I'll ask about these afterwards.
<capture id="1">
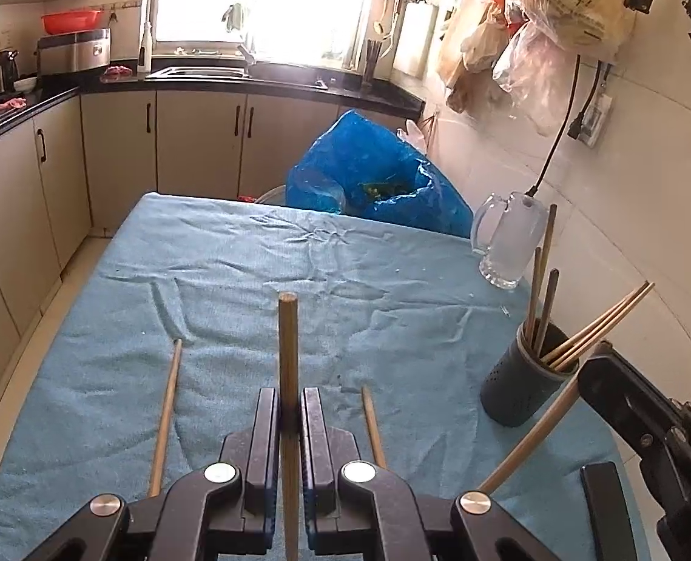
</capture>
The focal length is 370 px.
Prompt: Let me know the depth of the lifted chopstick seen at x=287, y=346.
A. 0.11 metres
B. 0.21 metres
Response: A. 0.11 metres

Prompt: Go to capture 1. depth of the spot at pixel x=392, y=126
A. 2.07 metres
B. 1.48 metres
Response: B. 1.48 metres

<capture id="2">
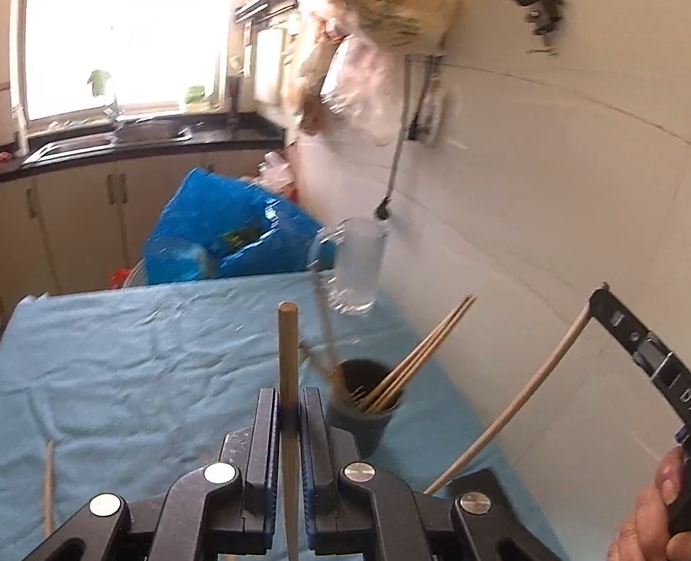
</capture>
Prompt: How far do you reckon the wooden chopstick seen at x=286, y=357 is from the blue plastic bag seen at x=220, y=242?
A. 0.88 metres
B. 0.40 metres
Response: A. 0.88 metres

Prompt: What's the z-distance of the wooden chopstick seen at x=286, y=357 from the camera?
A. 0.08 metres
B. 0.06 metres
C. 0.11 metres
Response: C. 0.11 metres

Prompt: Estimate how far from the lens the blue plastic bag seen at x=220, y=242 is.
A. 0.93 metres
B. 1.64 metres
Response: A. 0.93 metres

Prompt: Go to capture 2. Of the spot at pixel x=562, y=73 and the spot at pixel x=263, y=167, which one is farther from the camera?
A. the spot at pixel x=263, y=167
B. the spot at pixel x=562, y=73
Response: A. the spot at pixel x=263, y=167

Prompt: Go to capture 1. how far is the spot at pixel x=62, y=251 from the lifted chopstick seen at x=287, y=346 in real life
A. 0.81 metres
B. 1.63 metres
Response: B. 1.63 metres

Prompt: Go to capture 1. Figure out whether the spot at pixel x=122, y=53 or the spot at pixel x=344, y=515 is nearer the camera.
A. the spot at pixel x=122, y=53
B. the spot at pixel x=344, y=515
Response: B. the spot at pixel x=344, y=515

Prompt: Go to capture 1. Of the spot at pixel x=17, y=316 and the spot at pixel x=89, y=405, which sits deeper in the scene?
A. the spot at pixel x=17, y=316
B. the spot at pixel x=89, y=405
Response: A. the spot at pixel x=17, y=316

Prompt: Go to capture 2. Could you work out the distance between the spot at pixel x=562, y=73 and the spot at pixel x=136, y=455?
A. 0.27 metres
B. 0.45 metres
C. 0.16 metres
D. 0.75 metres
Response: D. 0.75 metres

